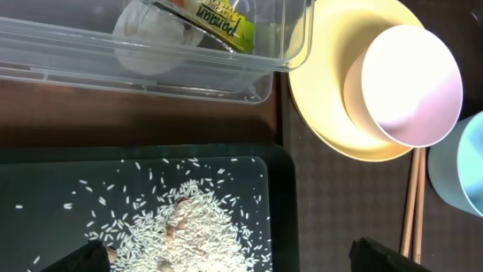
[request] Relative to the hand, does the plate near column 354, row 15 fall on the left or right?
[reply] right
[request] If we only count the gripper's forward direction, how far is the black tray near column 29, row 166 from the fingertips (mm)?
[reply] 138 mm
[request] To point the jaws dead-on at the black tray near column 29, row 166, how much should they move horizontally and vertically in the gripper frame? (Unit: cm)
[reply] left 16.5 cm; down 4.2 cm
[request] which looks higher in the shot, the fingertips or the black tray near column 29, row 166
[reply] the black tray near column 29, row 166
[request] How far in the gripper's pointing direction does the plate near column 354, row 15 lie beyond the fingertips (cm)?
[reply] 27.9 cm
